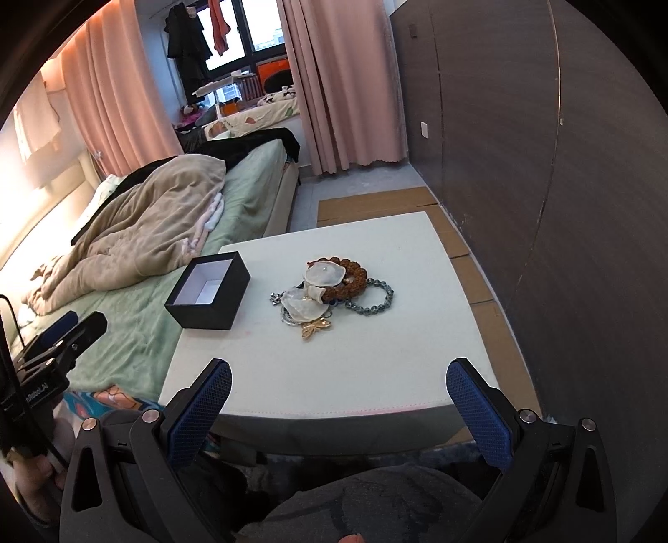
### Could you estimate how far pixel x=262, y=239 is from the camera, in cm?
51.8 centimetres

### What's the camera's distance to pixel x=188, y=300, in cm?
39.5 centimetres

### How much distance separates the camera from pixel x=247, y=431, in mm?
320 millimetres

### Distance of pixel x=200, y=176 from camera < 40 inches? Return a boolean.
True

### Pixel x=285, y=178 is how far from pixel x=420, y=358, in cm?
125.7 centimetres

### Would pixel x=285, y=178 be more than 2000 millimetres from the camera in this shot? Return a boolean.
False

